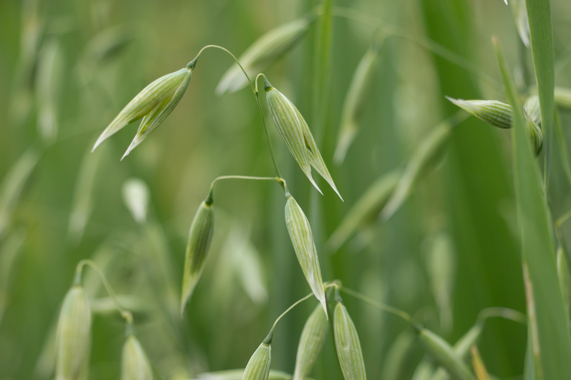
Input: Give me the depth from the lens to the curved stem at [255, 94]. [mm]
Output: Looks like 114 mm.
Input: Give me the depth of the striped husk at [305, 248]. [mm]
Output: 112 mm from the camera.
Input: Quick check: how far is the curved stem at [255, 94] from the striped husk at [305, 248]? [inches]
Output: They're about 1.2 in apart.
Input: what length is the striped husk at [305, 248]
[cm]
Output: Roughly 2.4 cm at its longest.
